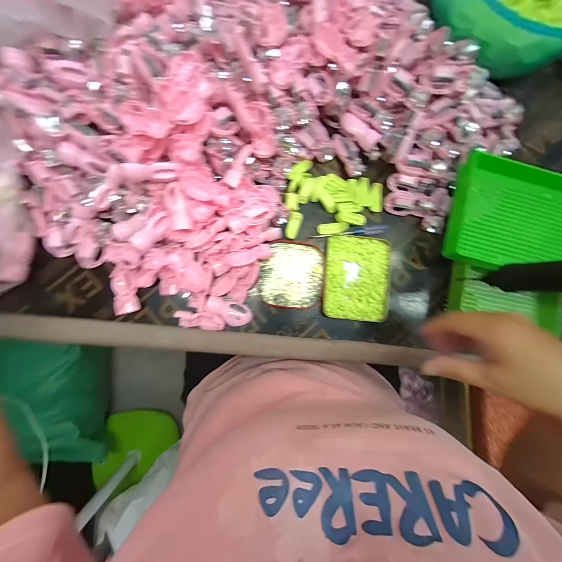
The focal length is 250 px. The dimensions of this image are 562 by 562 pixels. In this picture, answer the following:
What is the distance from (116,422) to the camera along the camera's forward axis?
39.47 inches

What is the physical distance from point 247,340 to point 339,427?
0.597 feet

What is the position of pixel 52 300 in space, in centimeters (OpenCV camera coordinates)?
(-32.8, 2.8, 36.4)

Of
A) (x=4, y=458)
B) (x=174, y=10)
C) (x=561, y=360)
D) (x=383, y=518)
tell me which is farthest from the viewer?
(x=174, y=10)

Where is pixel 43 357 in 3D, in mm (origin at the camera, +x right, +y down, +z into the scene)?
(-719, 230, 767)

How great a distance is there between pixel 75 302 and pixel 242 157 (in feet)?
1.031

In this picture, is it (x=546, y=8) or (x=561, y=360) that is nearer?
(x=561, y=360)

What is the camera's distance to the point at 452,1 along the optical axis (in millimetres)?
373

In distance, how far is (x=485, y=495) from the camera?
192 mm

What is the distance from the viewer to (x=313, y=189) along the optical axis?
1.273 ft

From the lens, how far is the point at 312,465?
0.205 m

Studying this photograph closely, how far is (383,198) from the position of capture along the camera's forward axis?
401 mm

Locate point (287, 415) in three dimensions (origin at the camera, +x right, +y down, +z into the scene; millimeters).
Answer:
(7, 142, 267)

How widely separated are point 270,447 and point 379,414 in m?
0.119

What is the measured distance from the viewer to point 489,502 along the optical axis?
189 millimetres

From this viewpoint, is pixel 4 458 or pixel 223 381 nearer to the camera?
pixel 4 458

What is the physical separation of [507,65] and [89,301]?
708mm

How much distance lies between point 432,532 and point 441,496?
2.5 centimetres

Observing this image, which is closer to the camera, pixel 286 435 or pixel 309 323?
pixel 286 435

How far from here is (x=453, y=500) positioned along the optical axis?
0.191m

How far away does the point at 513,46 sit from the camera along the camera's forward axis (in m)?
0.360

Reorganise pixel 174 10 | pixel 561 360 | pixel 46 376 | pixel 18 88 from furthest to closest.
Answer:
pixel 46 376 → pixel 174 10 → pixel 18 88 → pixel 561 360

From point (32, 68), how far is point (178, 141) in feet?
0.730
